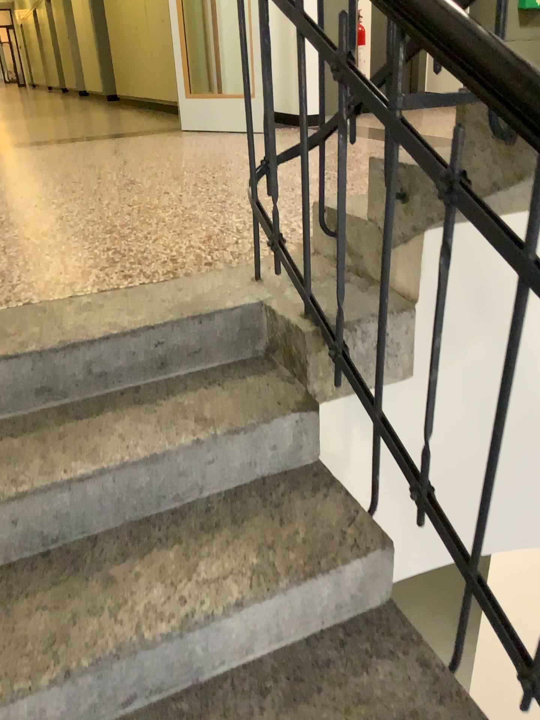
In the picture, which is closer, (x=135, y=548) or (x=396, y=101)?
(x=396, y=101)

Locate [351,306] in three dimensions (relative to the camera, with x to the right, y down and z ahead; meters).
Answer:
(0.21, -0.11, 1.50)

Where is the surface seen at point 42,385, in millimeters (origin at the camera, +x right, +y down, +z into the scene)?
(-514, 75, 1353)

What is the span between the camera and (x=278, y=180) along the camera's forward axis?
2.18m

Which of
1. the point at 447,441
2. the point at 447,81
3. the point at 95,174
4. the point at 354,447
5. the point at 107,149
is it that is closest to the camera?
the point at 447,81

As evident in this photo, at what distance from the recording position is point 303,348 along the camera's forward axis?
138 cm

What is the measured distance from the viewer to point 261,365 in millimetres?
1521

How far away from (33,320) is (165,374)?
36cm

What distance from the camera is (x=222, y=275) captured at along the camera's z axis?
5.65 feet

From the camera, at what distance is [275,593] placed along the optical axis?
108 centimetres

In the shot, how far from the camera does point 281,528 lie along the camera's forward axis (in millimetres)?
1209

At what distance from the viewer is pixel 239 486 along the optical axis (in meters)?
1.32

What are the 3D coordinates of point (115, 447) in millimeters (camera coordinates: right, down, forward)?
(-317, 196, 1231)

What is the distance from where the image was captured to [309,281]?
1.62 metres

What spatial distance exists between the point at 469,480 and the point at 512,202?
37.4 inches

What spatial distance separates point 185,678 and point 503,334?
1.12 m

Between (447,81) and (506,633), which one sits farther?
(447,81)

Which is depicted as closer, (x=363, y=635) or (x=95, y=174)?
(x=363, y=635)

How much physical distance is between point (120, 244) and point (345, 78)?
49.7 inches

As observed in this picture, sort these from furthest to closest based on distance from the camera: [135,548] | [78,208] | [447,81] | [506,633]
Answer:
1. [78,208]
2. [135,548]
3. [447,81]
4. [506,633]

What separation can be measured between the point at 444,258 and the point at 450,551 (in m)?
0.50

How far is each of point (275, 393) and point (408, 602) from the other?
3.07 feet

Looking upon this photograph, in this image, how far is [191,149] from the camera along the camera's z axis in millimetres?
4172
